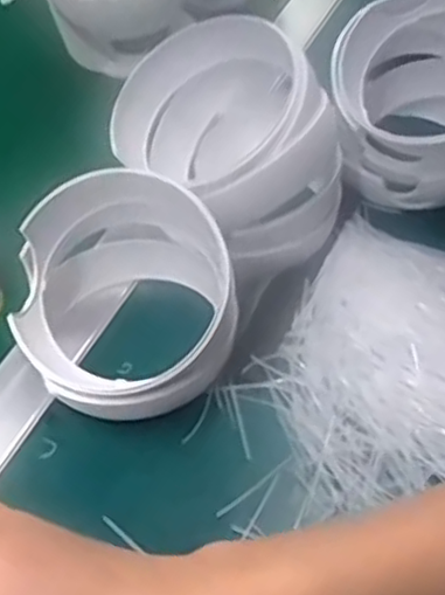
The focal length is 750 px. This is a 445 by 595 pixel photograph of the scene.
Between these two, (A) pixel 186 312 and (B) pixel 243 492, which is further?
(A) pixel 186 312

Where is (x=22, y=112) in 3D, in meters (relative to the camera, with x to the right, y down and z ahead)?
(-0.179, -0.166, 0.746)

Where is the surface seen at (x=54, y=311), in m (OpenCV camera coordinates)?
(-0.103, 0.010, 0.491)

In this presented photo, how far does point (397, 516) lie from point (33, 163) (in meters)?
0.582

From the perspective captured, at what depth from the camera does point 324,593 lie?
240 millimetres

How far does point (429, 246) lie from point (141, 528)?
0.258m

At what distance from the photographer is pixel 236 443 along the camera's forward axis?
1.323ft

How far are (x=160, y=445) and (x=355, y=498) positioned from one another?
4.31 inches

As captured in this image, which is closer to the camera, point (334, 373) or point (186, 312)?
point (334, 373)

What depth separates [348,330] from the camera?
439 mm

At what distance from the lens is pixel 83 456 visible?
40.6 centimetres

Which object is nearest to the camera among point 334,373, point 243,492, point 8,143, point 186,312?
point 243,492

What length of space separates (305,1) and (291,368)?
54.7 cm

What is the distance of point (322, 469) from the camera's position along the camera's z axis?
386mm

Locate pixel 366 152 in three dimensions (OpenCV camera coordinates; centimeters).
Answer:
(9.4, -9.3, 49.2)

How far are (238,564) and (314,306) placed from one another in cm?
23.8

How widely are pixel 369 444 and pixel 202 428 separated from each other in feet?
0.301

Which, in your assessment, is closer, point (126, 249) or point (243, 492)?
point (243, 492)

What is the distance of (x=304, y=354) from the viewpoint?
0.434 metres

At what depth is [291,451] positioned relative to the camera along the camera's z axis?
0.394 meters

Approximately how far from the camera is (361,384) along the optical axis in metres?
0.414

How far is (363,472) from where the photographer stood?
38.4 cm

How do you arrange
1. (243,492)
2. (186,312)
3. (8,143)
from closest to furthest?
(243,492)
(186,312)
(8,143)
